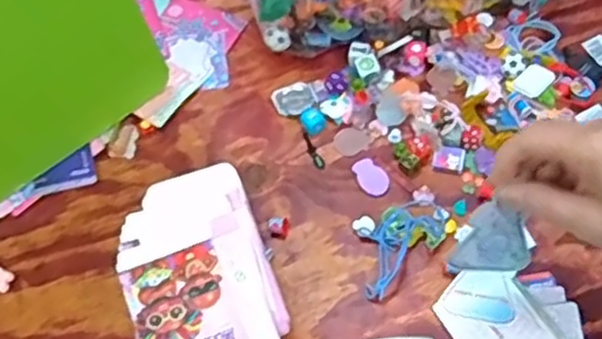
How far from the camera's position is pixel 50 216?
23.31 inches

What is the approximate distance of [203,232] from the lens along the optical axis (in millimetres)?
496

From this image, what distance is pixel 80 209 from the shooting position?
0.592m

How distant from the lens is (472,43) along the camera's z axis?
0.613 m

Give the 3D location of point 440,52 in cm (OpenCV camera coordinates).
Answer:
(12.6, -10.6, 62.2)

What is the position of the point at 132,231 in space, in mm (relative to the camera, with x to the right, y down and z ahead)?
(-115, 45, 507)

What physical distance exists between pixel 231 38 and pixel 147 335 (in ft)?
0.989

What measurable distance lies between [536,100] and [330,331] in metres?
0.259

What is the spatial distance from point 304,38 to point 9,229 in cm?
28.7

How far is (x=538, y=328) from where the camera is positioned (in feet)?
1.575

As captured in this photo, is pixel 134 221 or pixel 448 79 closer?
pixel 134 221

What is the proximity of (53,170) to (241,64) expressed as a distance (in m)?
0.180

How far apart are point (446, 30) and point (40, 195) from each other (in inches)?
14.76

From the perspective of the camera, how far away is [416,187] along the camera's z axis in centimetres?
56.5

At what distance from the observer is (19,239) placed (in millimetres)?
583

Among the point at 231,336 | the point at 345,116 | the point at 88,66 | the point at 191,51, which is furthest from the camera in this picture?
the point at 88,66

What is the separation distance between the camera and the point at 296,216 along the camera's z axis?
0.561m

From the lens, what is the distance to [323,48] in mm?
640

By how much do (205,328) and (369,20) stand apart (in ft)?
0.992

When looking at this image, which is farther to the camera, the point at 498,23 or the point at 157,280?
the point at 498,23

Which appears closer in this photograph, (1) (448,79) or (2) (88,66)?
(1) (448,79)

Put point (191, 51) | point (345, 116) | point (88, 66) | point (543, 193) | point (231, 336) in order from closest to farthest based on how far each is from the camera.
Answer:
1. point (543, 193)
2. point (231, 336)
3. point (345, 116)
4. point (191, 51)
5. point (88, 66)

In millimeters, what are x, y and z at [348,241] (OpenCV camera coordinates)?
(38, 57, 544)
